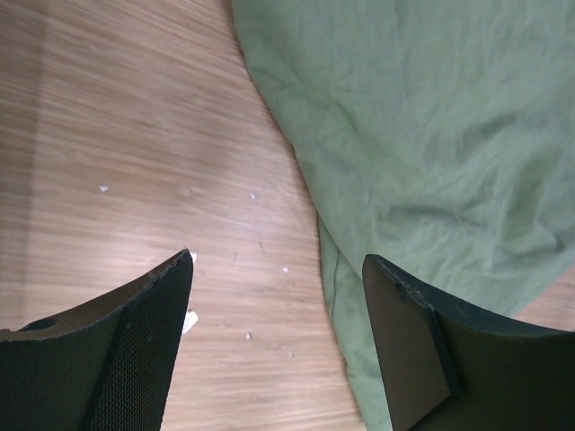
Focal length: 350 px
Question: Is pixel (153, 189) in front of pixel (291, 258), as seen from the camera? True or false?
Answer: true

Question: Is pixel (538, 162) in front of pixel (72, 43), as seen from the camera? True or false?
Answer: false

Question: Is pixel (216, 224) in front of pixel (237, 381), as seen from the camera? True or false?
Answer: true

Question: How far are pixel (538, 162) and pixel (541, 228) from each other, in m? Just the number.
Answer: 0.083

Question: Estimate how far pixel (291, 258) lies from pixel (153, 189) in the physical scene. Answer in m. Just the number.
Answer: 0.102

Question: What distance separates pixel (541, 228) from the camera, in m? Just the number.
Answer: 0.374

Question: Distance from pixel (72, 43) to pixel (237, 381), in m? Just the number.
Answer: 0.230

